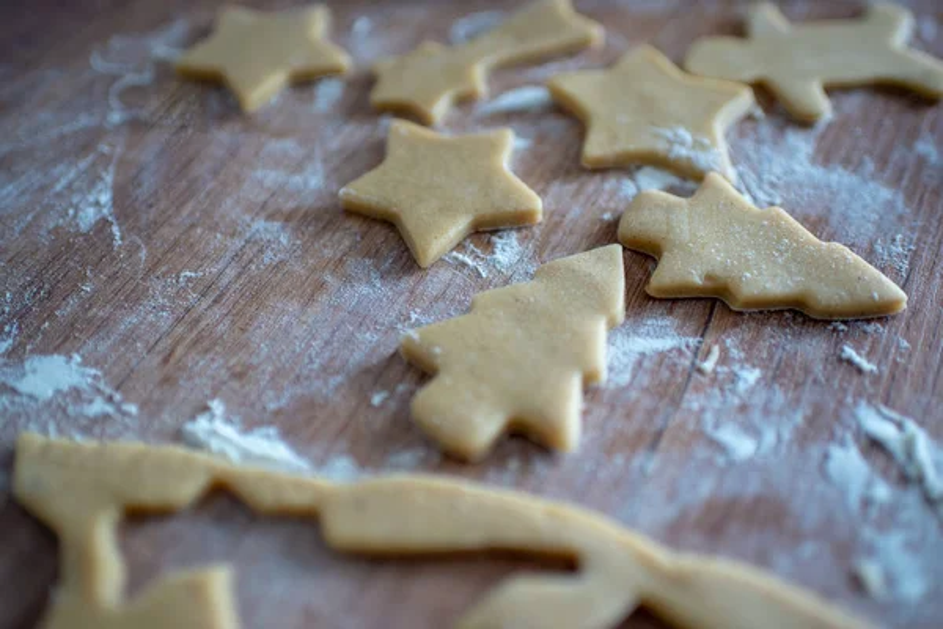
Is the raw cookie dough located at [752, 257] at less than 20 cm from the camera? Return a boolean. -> False
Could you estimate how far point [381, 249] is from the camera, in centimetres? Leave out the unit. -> 34.4
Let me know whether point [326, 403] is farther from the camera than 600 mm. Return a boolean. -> False
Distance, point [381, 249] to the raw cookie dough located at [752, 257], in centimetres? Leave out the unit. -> 9.8
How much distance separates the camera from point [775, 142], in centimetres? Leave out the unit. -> 37.1
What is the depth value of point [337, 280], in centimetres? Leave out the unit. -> 33.6
